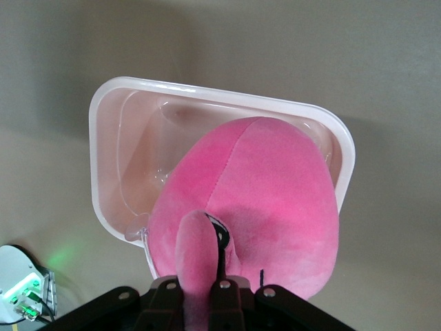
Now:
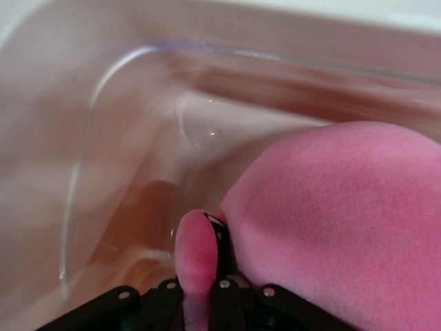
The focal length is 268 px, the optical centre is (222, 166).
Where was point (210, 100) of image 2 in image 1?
[172, 98]
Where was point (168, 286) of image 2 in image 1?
on the gripper
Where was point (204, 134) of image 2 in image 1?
[171, 114]
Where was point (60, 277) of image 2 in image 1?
[118, 172]
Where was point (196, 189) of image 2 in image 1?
[171, 140]
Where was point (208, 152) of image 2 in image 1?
[174, 122]
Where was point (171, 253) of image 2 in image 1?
[163, 169]
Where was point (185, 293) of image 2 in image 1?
on the gripper
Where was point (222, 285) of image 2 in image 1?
on the gripper
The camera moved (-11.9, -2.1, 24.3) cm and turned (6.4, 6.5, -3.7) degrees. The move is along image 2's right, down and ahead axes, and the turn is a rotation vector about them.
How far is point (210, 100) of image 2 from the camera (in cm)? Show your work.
Match in image 1: (172, 98)
Lens distortion: small
Without the rotation = (172, 98) rotated by (-6.4, -6.5, 3.7) degrees = (145, 124)
Parallax in x = 145 − 210 = -65 px
Pixels from centre = 145 − 222 = -77 px
Depth = (focal length × move right − pixels from centre × move ahead) / parallax = (268 × (-11.9) − (-77) × 24.3) / (-65) = (-3189.2 − (-1871.1)) / (-65) = -1318.1 / (-65) = 20.3 cm
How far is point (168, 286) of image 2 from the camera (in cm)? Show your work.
Match in image 1: it moves with the camera, so can't triangulate
Depth by eye ≈ 11.6 cm
